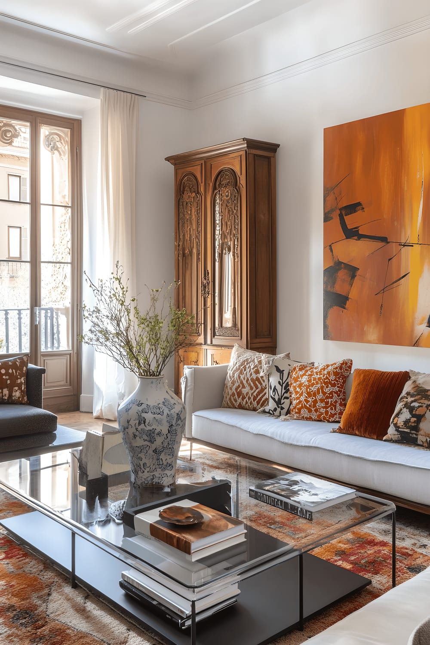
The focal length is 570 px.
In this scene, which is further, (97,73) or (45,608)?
(97,73)

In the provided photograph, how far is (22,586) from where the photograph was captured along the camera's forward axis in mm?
2234

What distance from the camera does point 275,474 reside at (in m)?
2.50

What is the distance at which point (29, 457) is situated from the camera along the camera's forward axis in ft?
9.96

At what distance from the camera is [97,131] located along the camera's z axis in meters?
5.66

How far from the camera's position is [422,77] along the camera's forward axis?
3.94 meters

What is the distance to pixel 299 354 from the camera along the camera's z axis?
193 inches

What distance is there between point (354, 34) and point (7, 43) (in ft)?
9.58

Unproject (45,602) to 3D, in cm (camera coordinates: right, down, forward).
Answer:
(-64, 105, 212)

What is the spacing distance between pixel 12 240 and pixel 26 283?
17.2 inches

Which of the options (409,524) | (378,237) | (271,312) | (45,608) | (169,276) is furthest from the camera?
(169,276)

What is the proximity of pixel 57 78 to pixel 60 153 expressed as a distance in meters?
0.80

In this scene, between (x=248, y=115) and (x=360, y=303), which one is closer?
(x=360, y=303)

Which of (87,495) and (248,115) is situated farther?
(248,115)

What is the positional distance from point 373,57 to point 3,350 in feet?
13.5

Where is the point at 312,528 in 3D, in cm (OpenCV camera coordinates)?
(33, 70, 192)

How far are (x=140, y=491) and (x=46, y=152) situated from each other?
14.5ft

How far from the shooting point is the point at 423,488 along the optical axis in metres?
2.68

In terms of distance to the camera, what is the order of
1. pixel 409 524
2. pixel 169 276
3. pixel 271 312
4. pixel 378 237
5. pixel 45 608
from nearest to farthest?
pixel 45 608 → pixel 409 524 → pixel 378 237 → pixel 271 312 → pixel 169 276

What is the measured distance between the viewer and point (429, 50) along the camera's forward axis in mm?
3900

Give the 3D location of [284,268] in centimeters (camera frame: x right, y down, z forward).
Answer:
(62, -48, 504)

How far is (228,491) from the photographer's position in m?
2.24

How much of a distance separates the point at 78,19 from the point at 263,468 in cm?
417
